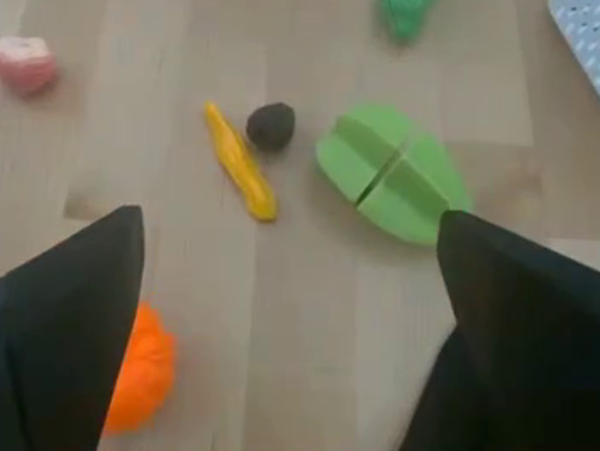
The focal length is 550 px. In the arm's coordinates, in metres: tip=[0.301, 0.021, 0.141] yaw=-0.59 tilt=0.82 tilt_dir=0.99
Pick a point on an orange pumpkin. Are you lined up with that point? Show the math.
Orange pumpkin: pixel (146, 375)
Spot straight below the gripper: (270, 343)
Error right in the picture ≈ -0.049 m
Error up in the picture ≈ -0.016 m
Picture right, in the arm's axes = (cos(yaw), sin(yaw)) = (cos(-0.59), sin(-0.59)) = (0.831, -0.556)
Picture up, in the arm's axes = (-sin(yaw), cos(yaw)) = (0.556, 0.831)
Move = error right × picture right + error up × picture up = -0.049 × (0.831, -0.556) + (-0.016) × (0.556, 0.831) = (-0.050, 0.014) m
Goal = tip + move = (0.301, 0.021) + (-0.050, 0.014) = (0.251, 0.035) m
Length of the move = √((-0.050)² + 0.014²) = 0.052 m
Lined up (within 0.02 m)? 0.052 ≥ 0.02, so no
